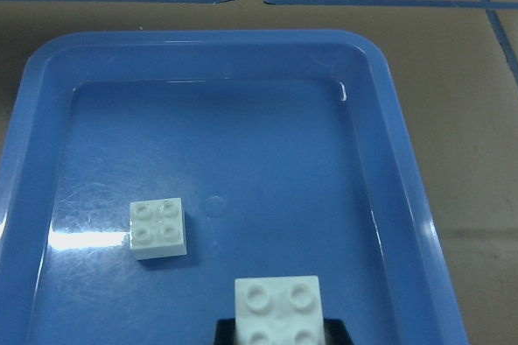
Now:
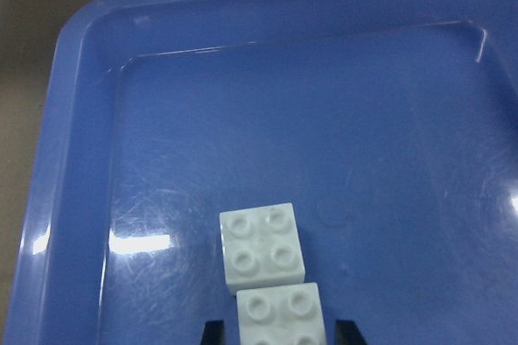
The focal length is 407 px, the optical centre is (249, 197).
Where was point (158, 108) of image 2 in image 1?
[99, 122]
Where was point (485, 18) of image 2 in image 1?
[342, 75]
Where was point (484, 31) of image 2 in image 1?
[341, 84]
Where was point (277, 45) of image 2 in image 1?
[195, 82]
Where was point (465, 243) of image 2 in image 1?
[300, 232]
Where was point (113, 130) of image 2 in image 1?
[63, 136]
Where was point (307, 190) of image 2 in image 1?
[199, 190]
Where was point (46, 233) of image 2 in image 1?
[5, 207]
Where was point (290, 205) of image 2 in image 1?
[179, 199]
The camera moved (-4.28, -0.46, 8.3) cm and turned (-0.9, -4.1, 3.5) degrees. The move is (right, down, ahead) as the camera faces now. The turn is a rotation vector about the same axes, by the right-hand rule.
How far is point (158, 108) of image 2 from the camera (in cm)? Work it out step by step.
Same point in image 1: (99, 122)
Lens distortion: small
Corrected for the turn = (99, 122) rotated by (0.9, 4.1, -3.5) degrees = (127, 125)
Disparity in x = 127 - 158 = -31 px
Pixels from centre = 127 - 249 = -122 px
Depth = (focal length × move right - pixels from centre × move ahead) / disparity = (407 × (-4.28) - (-122) × 8.3) / (-31) = (-1741.96 - (-1012.6)) / (-31) = -729.36 / (-31) = 23.5 cm
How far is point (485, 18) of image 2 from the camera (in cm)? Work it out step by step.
Same point in image 1: (342, 75)
Lens distortion: small
Corrected for the turn = (342, 75) rotated by (0.9, 4.1, -3.5) degrees = (366, 59)
Disparity in x = 366 - 485 = -119 px
Pixels from centre = 366 - 249 = 117 px
Depth = (focal length × move right - pixels from centre × move ahead) / disparity = (407 × (-4.28) - 117 × 8.3) / (-119) = (-1741.96 - 971.1) / (-119) = -2713.06 / (-119) = 22.8 cm
